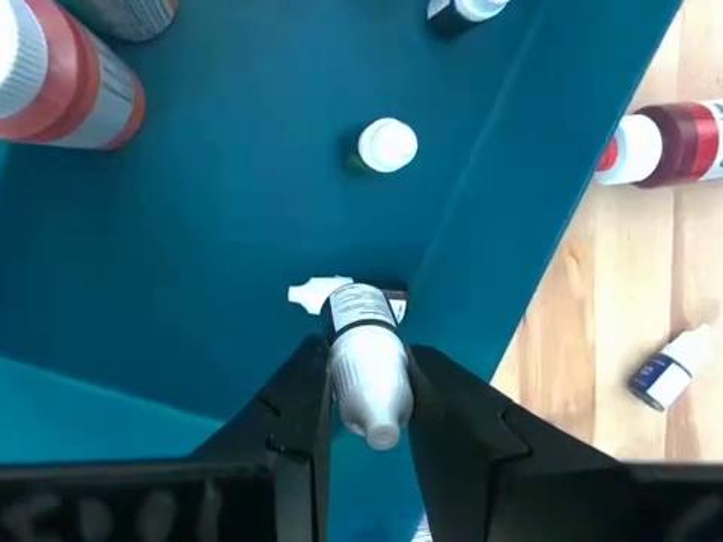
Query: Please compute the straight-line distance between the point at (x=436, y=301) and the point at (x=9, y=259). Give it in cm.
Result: 16
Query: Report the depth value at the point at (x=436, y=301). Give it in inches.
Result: 8
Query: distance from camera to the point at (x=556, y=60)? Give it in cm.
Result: 19
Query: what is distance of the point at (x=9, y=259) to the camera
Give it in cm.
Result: 17
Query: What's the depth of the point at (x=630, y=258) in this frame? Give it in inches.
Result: 10
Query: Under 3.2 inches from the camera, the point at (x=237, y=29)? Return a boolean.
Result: false
